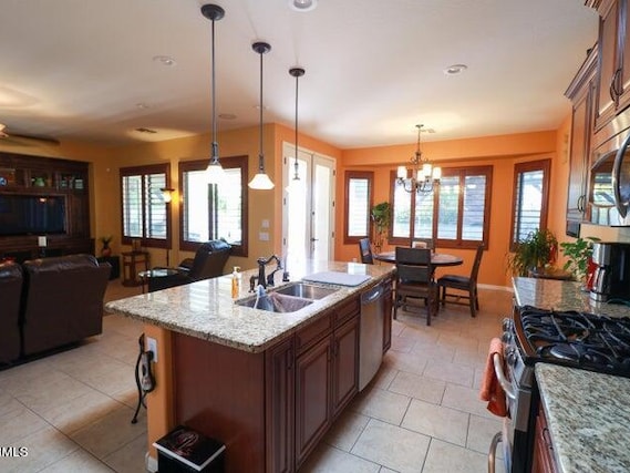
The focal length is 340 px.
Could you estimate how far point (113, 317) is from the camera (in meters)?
4.34

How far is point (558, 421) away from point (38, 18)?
11.2 ft

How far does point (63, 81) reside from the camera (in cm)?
324

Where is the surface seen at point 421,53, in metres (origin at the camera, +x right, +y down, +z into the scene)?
(0.83, -1.44, 2.68)

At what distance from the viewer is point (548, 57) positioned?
2751 mm

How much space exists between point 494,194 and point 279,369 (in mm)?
5788

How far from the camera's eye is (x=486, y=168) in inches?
241

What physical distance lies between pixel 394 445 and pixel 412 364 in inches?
47.2

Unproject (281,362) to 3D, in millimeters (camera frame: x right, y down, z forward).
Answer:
(-162, 605, 1600)

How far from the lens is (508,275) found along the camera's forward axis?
6157 mm

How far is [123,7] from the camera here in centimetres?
206

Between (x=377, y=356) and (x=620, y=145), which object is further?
(x=377, y=356)

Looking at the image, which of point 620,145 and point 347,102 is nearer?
point 620,145

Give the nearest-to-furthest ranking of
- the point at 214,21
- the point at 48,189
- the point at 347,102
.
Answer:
the point at 214,21 < the point at 347,102 < the point at 48,189

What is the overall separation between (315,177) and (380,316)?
349 centimetres

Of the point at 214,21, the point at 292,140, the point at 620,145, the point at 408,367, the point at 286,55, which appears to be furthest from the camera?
the point at 292,140

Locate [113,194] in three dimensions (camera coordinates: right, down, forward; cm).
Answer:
(-417, -87, 675)

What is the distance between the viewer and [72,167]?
20.7ft

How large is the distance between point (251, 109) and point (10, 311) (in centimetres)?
316

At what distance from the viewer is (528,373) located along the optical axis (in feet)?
4.07

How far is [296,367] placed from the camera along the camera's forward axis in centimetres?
171

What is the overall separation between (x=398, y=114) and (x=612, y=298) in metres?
2.99

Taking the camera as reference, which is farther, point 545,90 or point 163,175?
point 163,175
